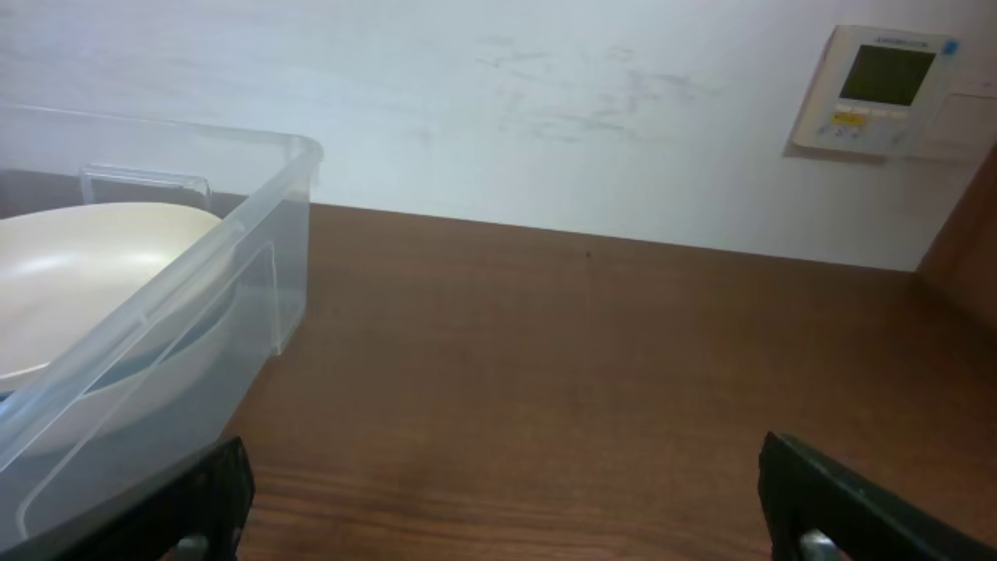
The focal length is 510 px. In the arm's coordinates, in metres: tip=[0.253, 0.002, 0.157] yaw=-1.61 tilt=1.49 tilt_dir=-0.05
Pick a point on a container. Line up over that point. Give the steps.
Container: at (130, 402)
Where the gripper would land: below the image
Offset right in the image ~ -0.143 m
Offset up in the image ~ 0.090 m
Image right, in the arm's axes = (cos(yaw), sin(yaw)) = (cos(-1.61), sin(-1.61)) = (-0.039, -0.999)
Image up, in the arm's axes = (-sin(yaw), cos(yaw)) = (0.999, -0.039)
Move = offset right * image right + offset up * image up = -0.143 * (-0.039, -0.999) + 0.090 * (0.999, -0.039) = (0.095, 0.139) m
Target = tip + move = (0.253, 0.002) + (0.095, 0.139) = (0.348, 0.141) m
Length of the move = sqrt(0.095**2 + 0.139**2) = 0.168 m
Lined up to begin with (within 0.02 m)? 0.168 >= 0.02, so no
